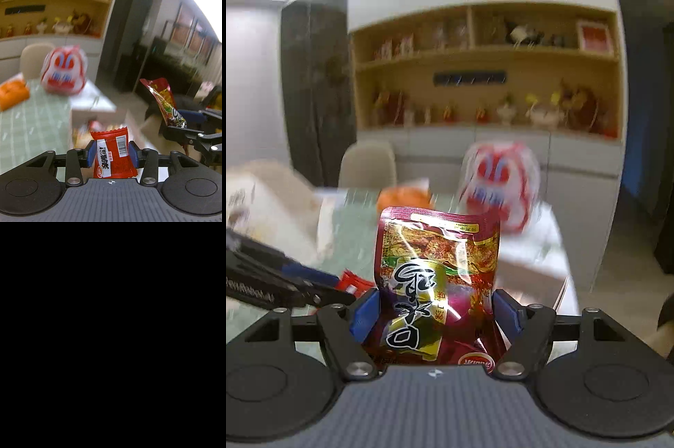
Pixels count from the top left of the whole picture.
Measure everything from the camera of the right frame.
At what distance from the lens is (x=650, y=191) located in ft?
7.632

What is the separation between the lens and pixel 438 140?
148.5cm

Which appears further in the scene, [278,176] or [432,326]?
[278,176]

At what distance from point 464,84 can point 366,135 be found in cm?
75.7

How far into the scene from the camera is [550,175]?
1330 mm

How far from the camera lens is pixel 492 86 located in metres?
1.472

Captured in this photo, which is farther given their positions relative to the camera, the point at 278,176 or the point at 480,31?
the point at 480,31

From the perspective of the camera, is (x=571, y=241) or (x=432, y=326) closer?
(x=432, y=326)

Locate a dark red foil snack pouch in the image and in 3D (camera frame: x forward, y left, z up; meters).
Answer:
(437, 276), at (0.128, 0.006, -0.026)

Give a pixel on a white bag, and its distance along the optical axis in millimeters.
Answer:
(260, 214), 474 millimeters

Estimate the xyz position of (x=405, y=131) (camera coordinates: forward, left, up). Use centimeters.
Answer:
(153.4, 27.2, 58.7)

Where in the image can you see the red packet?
(353, 281)

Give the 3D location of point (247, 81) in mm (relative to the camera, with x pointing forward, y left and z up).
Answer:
(1361, 1631, 1204)

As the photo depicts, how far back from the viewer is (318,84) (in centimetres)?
163.5

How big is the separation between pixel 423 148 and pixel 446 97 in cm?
42.3

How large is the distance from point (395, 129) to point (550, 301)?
1476 mm

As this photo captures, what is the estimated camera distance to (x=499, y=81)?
1.444m

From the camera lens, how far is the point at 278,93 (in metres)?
1.692

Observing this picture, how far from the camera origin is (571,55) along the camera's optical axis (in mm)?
1078

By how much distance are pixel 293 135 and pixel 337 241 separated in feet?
6.093
